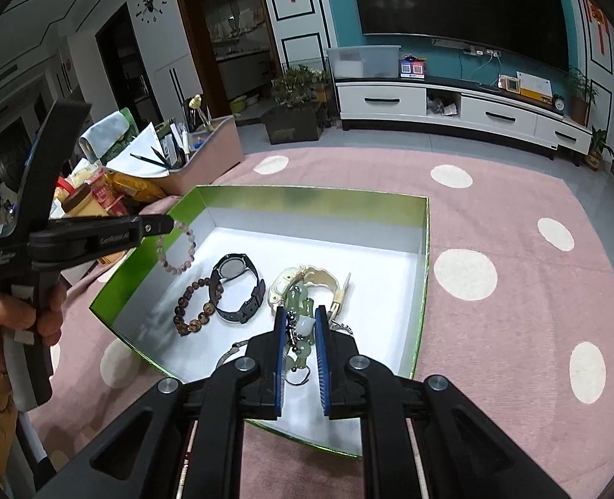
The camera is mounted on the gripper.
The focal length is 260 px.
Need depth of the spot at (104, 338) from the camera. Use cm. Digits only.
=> 23.9
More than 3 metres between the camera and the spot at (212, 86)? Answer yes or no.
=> No
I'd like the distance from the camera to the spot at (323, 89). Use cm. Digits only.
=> 162.3
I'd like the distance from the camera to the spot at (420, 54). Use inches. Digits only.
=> 51.7
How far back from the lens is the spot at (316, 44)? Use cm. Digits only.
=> 149.9
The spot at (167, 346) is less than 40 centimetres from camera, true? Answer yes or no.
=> Yes
